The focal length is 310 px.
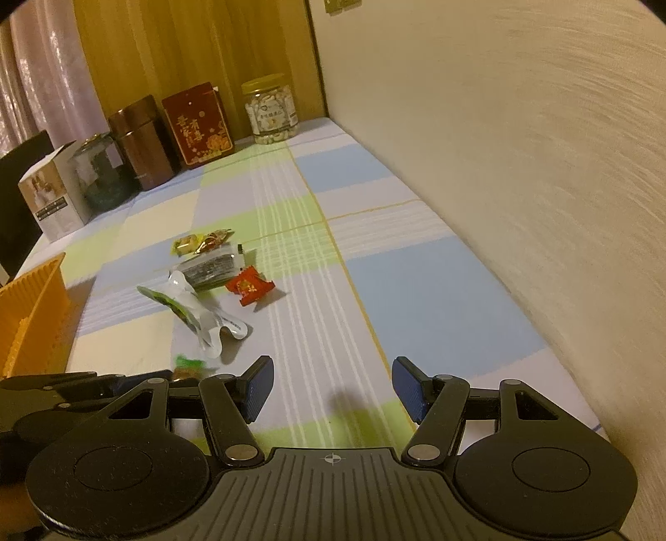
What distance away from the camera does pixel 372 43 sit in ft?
1.02

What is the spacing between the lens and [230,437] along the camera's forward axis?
2.44 inches

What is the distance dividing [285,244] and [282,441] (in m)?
0.21

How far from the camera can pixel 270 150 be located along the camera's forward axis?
1.819 feet

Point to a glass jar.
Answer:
[102,175]

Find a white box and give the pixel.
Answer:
(50, 199)

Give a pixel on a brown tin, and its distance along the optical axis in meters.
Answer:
(141, 141), 0.493 meters

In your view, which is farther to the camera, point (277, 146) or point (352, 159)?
point (277, 146)

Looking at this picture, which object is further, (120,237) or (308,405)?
(120,237)

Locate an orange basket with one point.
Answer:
[31,308]

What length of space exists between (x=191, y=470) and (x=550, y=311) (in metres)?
0.24

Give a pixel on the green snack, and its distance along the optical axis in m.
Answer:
[190, 364], 0.222 m

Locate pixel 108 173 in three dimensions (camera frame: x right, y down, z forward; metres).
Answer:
(-0.475, -0.246, 0.504)

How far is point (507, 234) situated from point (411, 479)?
0.753 feet

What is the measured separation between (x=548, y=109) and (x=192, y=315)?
0.30 meters

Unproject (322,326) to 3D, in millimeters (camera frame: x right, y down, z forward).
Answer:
(-8, 30, 249)

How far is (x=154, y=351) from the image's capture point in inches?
10.09

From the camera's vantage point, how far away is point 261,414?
20.2 cm

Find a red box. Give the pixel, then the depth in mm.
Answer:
(197, 124), 516 mm

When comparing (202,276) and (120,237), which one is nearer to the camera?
(202,276)

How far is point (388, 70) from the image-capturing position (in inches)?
12.09

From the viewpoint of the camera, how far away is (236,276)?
293mm

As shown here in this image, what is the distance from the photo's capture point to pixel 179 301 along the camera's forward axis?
9.83 inches
